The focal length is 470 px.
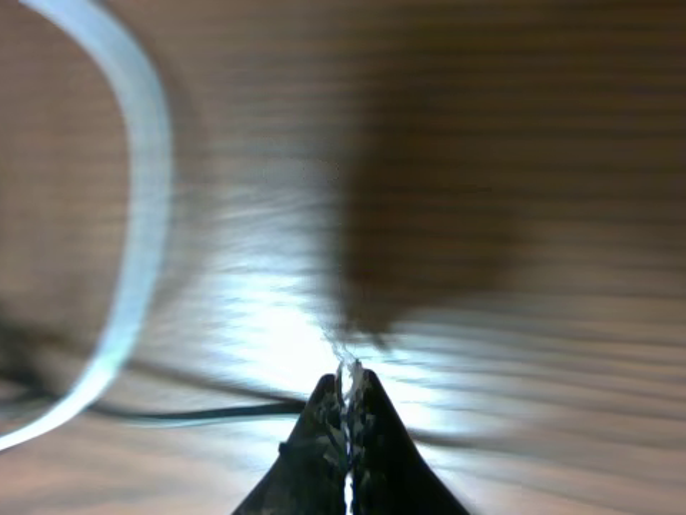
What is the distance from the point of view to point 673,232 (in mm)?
95

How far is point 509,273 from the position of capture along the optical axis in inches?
4.02

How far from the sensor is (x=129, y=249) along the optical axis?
4.43 inches

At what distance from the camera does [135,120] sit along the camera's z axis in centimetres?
10.3

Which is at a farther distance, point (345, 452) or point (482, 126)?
point (482, 126)

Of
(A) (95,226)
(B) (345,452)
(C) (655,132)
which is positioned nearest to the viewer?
(B) (345,452)

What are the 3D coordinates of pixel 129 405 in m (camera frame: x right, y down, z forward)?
(-0.059, 0.041, 0.127)

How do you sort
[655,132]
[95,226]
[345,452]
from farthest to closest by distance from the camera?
[95,226]
[655,132]
[345,452]

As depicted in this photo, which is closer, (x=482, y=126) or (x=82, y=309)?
(x=482, y=126)

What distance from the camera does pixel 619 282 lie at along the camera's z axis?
10.0cm

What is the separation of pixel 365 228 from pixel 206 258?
39 millimetres

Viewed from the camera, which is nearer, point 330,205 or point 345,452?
point 345,452

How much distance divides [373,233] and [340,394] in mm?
36

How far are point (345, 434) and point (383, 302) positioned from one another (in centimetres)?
4.2

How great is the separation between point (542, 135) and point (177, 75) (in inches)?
3.02

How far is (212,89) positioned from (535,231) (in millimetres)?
75

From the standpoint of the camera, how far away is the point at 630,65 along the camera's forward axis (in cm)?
8.7

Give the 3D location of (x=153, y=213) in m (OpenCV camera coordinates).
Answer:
(-0.045, -0.010, 0.109)

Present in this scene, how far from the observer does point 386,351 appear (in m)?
0.112

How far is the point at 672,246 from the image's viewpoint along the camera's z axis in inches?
3.77

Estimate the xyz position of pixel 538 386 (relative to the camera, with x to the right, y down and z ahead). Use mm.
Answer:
(46, 30, 109)

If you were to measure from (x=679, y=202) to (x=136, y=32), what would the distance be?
4.60 inches

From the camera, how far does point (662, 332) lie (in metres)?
0.102
